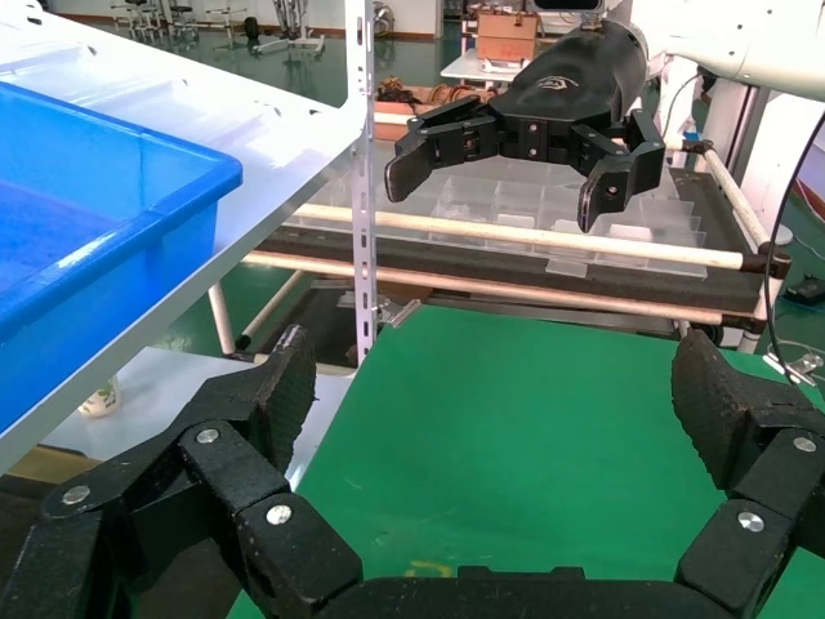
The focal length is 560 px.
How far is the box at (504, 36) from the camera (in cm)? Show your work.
Actual size ≈ 35.4 cm
Opposite edges: (478, 36), (535, 38)
Size in pixels = √((535 − 478)² + (38 − 36)²) = 57 px
Depth = focal length × actual size / size in pixels = 560 × 35.4 / 57 = 347.8 cm
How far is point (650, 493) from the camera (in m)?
0.565
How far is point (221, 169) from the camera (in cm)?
34.8
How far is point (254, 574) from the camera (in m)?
0.087
